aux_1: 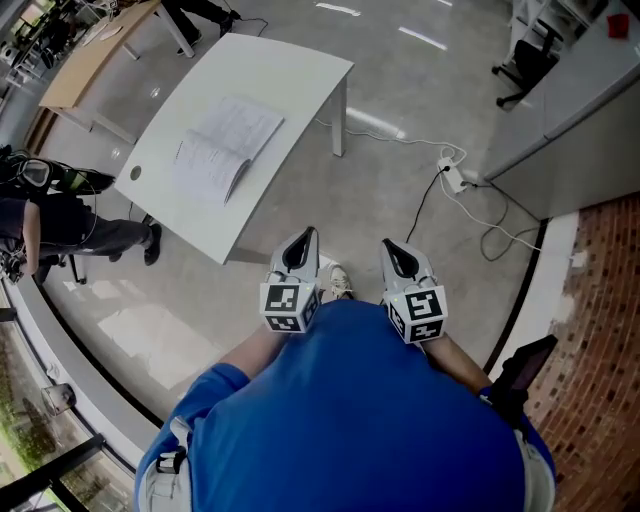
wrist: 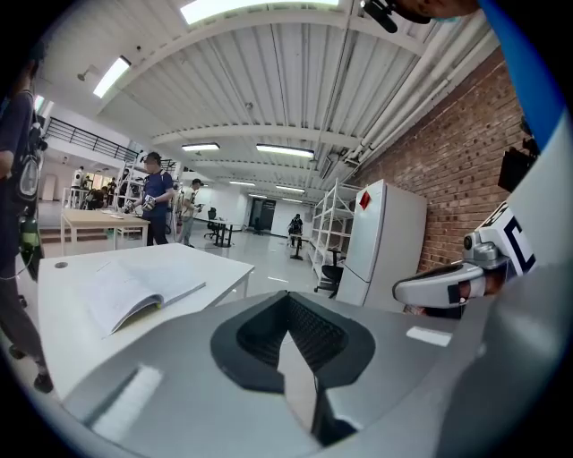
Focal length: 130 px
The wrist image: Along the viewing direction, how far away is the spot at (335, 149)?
Approximately 2.80 m
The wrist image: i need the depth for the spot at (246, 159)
Approximately 4.13 m
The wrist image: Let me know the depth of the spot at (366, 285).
Approximately 0.97 m
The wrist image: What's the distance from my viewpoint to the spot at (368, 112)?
Approximately 1.48 m
